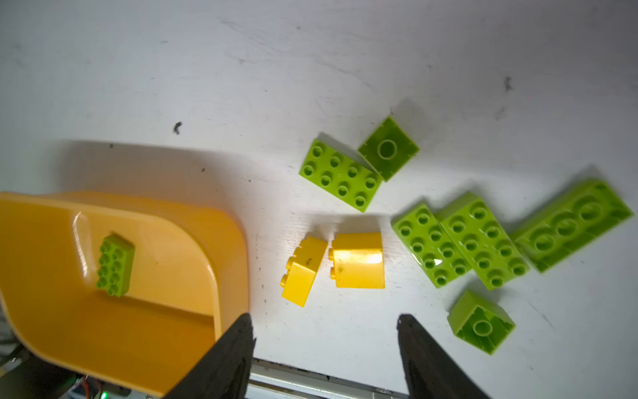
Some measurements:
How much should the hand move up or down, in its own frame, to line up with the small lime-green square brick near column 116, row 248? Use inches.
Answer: 2.6 inches down
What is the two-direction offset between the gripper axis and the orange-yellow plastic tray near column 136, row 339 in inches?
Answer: 7.6 inches left / 5.5 inches down
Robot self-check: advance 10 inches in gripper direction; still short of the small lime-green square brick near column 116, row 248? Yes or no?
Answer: no
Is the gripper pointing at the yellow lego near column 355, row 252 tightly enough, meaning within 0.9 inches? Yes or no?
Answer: no
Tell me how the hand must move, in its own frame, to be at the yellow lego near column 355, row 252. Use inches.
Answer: 1.1 inches right / 1.0 inches down / 3.0 inches forward
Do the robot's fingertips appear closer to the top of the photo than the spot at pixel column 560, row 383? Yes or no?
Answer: yes
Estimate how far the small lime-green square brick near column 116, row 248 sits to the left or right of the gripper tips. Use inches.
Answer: 8.8 inches left
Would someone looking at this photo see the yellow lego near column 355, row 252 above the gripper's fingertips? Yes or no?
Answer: yes
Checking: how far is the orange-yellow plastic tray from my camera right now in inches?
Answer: about 9.2 inches
